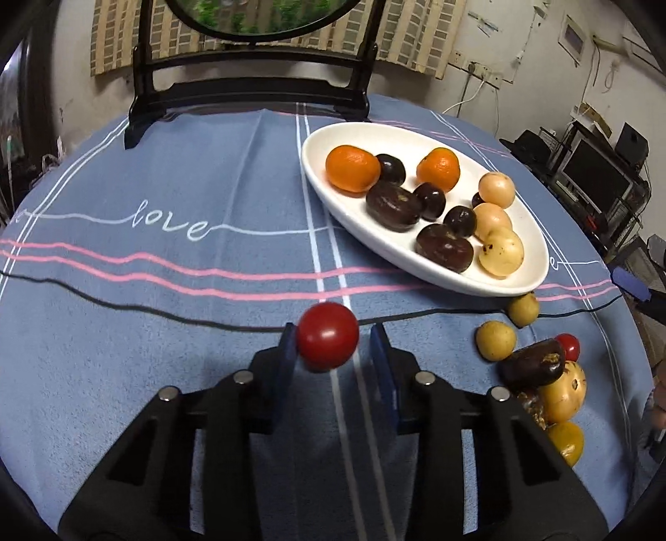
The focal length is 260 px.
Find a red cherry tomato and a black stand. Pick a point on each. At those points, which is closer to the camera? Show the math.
Red cherry tomato: pixel (327, 333), depth: about 10.8 cm
Black stand: pixel (151, 104), depth: about 25.5 cm
Compare the depths: 10.8 < 25.5
Closer: red cherry tomato
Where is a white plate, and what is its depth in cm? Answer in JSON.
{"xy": [408, 145], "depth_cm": 29.0}
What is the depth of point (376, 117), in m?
0.385
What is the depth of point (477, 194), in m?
0.232
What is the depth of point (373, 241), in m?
0.143
